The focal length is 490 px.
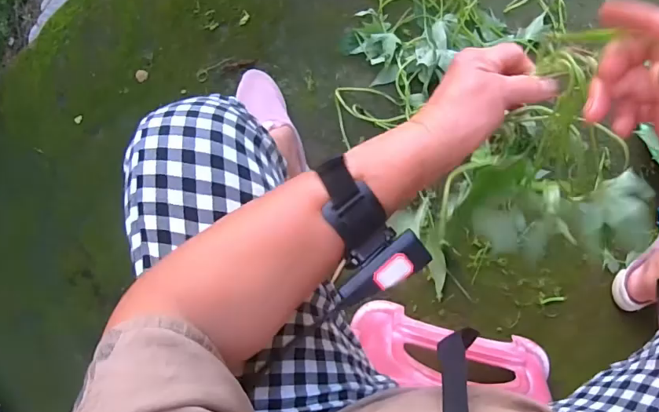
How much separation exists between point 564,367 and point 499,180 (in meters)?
0.491

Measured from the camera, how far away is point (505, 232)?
456 mm

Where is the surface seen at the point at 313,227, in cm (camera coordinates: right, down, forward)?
(-1.1, 1.4, 31.3)

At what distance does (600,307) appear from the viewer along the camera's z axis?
740mm

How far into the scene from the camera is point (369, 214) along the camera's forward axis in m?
0.325

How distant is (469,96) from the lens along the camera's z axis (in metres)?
0.328

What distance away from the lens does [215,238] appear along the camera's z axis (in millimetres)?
297

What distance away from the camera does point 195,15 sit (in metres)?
0.945

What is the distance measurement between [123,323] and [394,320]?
0.531 meters

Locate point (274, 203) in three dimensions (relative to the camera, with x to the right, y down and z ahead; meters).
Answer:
(-0.036, -0.002, 0.314)

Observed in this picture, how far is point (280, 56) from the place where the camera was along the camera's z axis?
0.903 m

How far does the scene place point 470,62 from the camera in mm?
347

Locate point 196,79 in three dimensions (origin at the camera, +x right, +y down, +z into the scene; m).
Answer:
(-0.278, -0.252, 0.937)

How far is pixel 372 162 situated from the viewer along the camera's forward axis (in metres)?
0.326
